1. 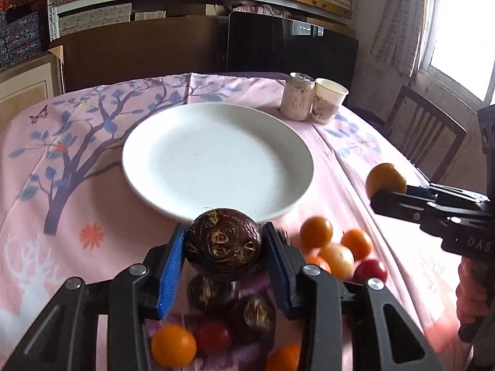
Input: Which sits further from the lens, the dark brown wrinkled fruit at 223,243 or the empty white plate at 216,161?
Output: The empty white plate
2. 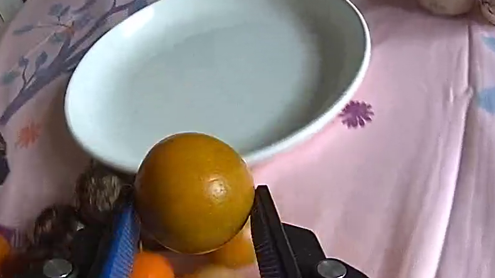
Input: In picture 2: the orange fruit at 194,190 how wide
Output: Approx. 3.6 centimetres
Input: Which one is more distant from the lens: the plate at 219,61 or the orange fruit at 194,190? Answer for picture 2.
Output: The plate
